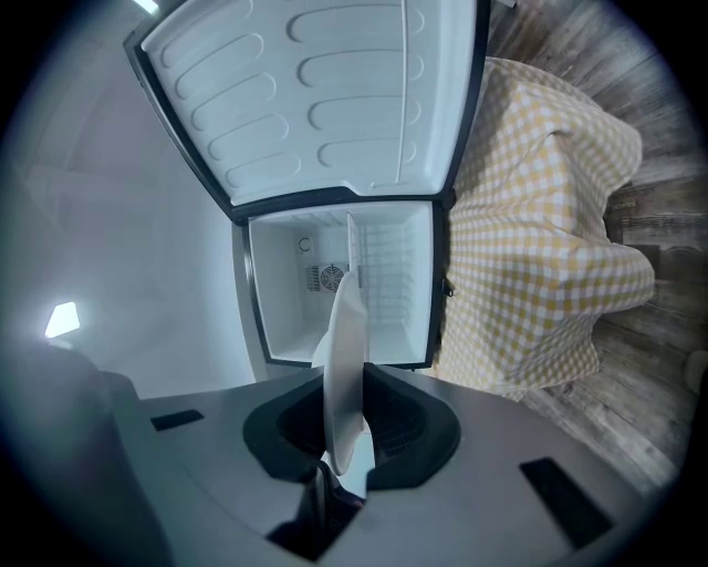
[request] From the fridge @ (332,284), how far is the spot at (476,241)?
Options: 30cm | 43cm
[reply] 43cm
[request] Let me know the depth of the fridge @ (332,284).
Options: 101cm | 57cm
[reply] 57cm
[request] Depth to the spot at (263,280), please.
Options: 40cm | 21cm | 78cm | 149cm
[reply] 40cm
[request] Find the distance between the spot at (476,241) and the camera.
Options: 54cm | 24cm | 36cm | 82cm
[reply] 24cm
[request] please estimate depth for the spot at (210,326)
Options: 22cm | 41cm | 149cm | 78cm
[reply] 149cm
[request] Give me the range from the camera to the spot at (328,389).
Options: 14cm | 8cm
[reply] 8cm
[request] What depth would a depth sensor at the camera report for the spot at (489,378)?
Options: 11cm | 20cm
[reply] 20cm
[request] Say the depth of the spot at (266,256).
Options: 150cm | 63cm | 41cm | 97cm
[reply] 41cm
